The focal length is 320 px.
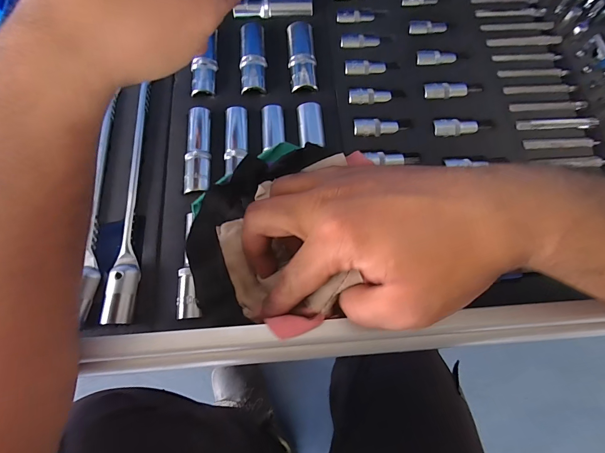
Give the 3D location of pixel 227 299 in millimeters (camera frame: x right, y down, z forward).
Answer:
(-50, 49, 216)

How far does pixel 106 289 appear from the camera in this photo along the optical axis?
0.728 feet

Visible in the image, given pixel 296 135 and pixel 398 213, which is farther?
pixel 296 135

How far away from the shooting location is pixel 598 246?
138 millimetres

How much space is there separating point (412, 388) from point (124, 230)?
1.473 ft

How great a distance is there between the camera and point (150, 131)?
0.271 meters

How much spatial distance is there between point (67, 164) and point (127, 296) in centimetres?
11.3

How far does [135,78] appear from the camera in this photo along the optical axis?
6.23 inches

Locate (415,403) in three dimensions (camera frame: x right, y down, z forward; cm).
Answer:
(16.4, 25.8, 47.0)

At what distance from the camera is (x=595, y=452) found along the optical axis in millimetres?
744

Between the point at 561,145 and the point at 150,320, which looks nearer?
the point at 150,320

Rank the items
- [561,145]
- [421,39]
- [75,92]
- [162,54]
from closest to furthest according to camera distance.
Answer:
[75,92] < [162,54] < [561,145] < [421,39]

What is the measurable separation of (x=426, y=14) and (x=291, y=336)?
336mm

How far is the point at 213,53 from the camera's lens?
11.89 inches

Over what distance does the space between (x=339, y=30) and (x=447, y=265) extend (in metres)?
0.272

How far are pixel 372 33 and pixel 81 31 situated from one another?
0.862 ft

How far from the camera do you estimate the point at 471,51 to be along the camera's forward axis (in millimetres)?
308

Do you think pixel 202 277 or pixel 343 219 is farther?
pixel 202 277

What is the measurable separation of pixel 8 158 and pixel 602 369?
3.344ft

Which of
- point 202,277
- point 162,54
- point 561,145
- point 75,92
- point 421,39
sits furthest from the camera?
point 421,39

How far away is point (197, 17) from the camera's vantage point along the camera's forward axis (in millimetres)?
162

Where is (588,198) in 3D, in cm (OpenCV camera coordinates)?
(12.3, -1.2, 14.0)

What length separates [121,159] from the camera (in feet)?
0.863
